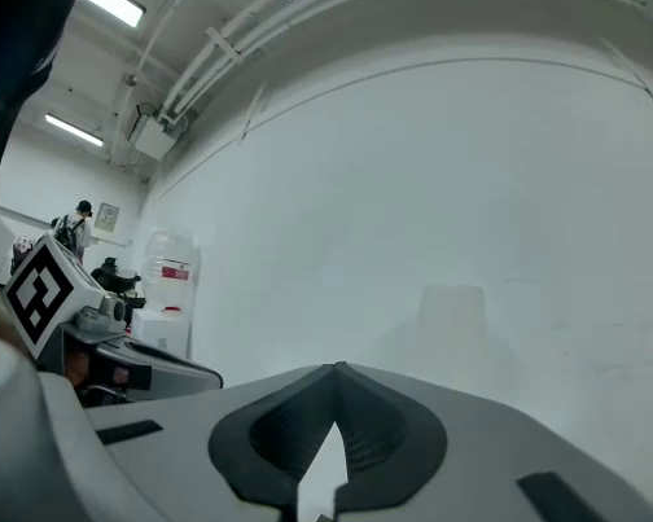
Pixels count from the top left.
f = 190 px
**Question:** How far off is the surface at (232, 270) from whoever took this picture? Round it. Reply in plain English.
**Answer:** Somewhere near 86 cm.

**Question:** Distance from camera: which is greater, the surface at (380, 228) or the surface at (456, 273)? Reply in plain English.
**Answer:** The farther one is the surface at (380, 228).

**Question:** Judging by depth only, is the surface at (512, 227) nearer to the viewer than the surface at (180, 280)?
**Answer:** yes

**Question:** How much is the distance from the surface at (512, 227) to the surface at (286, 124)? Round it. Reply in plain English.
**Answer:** approx 112 cm

